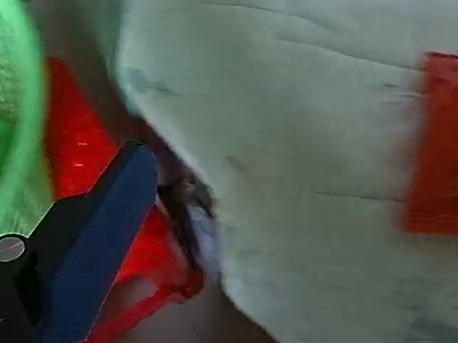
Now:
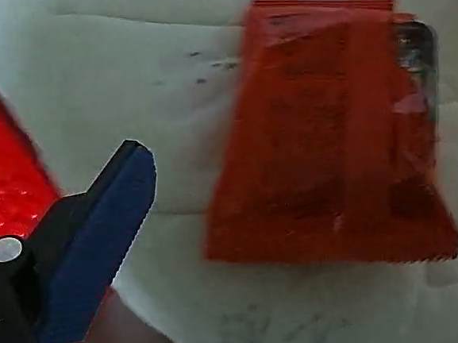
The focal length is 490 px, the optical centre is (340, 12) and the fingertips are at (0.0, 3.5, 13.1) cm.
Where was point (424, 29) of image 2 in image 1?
out of view
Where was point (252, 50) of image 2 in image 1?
[435, 87]
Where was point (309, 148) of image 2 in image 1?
out of view
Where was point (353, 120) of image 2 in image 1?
out of view
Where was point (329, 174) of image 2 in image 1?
out of view
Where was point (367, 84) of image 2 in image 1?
out of view
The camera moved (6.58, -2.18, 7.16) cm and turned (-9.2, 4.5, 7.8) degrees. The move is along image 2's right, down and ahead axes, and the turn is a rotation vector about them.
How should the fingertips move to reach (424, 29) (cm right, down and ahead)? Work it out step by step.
In image 1: out of view, so can't triangulate
Depth ≈ 17.7 cm
Right of the camera = (x - centre x) · depth / focal length = (424 - 340) · 17.7 / 490 = 3.0 cm
Down from the camera = (y - centre y) · depth / focal length = (29 - 12) · 17.7 / 490 = 0.6 cm
From the fingertips = (right, down, depth) - fingertips = (3.0, 0.6, 17.7) - (0.0, 3.5, 13.1) = (3.0, -2.9, 4.6) cm
If I closed now, would that point be between the fingertips? no
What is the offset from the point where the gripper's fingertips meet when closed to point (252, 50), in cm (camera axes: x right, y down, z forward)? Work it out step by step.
In image 1: (435, 87)
Lens distortion: small
Corrected for the turn = (435, 87) rotated by (9.2, -4.5, -7.8) degrees = (399, -3)
Disparity in x = 399 - 252 = 147 px
Pixels from centre = 399 - 340 = 59 px
Depth = (focal length · move right - pixels from centre · move ahead) / disparity = (490 · 6.58 - 59 · 7.16) / 147 = (3224.2 - 422.44) / 147 = 2801.76 / 147 = 19.1 cm
Right of the camera = (x - centre x) · depth / focal length = (252 - 340) · 19.1 / 490 = -3.4 cm
Down from the camera = (y - centre y) · depth / focal length = (50 - 12) · 19.1 / 490 = 1.5 cm
From the fingertips = (right, down, depth) - fingertips = (-3.4, 1.5, 19.1) - (0.0, 3.5, 13.1) = (-3.4, -2.0, 6.0) cm
If I closed now, would that point be between the fingertips? no
